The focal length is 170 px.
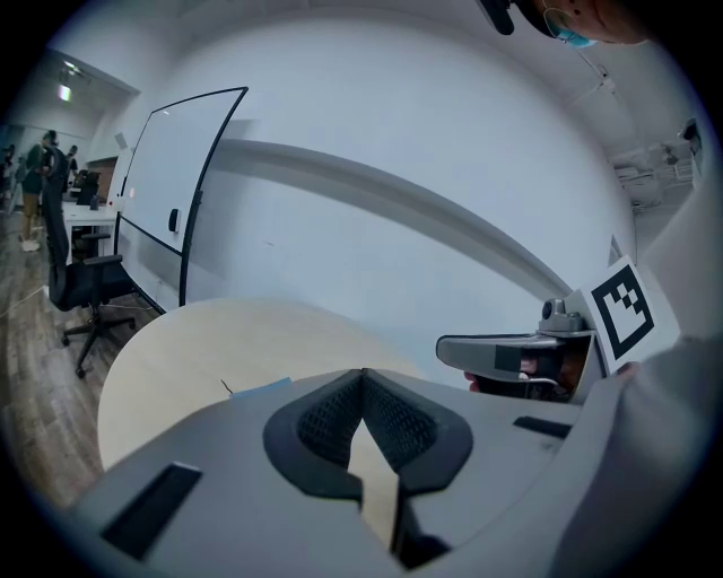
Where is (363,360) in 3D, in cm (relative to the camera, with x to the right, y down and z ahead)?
(0.4, 30.0, 66.1)

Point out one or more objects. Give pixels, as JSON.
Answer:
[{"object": "notebook", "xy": [263, 387]}, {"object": "whiteboard", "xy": [181, 191]}]

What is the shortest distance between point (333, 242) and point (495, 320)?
1182 millimetres

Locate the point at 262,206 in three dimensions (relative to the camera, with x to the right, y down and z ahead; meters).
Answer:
(-0.611, -0.500, 0.902)

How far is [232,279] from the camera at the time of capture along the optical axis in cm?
99.7

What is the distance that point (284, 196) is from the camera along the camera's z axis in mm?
890

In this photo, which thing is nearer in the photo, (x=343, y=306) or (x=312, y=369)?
(x=312, y=369)

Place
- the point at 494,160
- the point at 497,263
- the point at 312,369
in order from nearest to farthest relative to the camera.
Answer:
the point at 312,369 → the point at 494,160 → the point at 497,263

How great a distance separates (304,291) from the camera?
3.263ft

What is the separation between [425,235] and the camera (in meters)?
0.910

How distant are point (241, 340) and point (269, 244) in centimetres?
65.6

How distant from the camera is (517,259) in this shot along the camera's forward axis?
35.76 inches

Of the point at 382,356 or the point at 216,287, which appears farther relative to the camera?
the point at 216,287

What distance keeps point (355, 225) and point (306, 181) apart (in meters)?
0.394

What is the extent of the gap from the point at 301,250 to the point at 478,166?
1.073m

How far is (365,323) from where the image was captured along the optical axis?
101.7cm

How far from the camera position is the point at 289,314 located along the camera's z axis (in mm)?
796

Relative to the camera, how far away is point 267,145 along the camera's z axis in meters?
0.704
